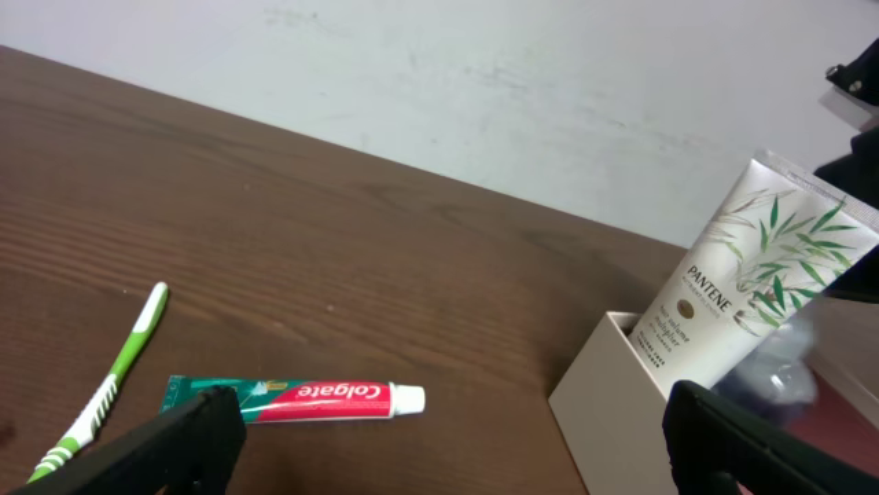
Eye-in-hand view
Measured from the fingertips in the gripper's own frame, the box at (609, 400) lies 10.4 centimeters to the right, 13.4 centimeters down and 13.6 centimeters forward.
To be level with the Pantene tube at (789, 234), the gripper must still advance 12.0 centimeters.
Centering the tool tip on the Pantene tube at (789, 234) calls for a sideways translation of 16.4 centimeters to the right.
